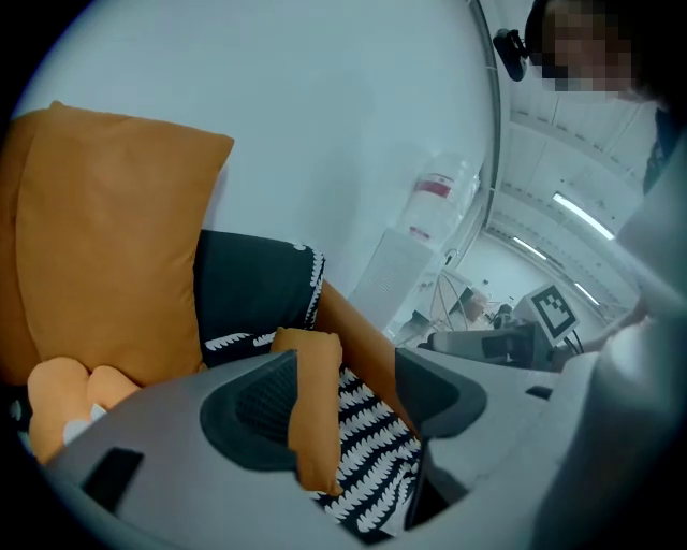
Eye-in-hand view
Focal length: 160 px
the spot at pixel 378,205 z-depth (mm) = 659
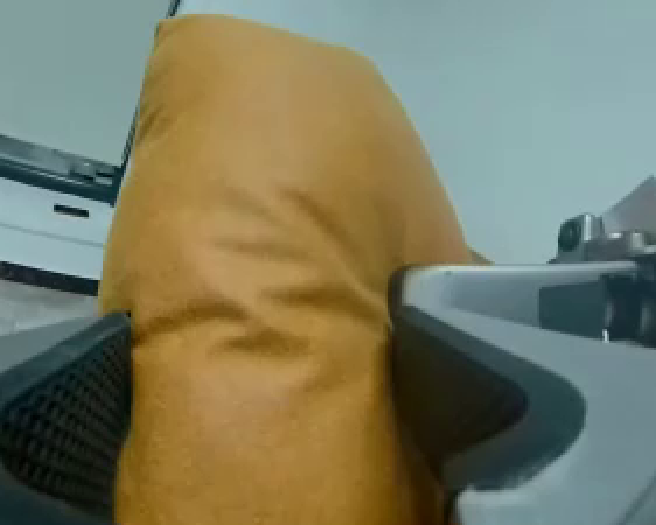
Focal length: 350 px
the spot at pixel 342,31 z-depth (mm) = 1497
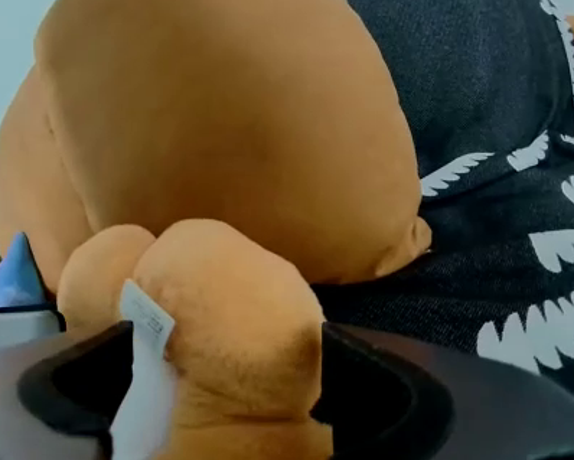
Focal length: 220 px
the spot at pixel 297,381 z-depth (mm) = 99
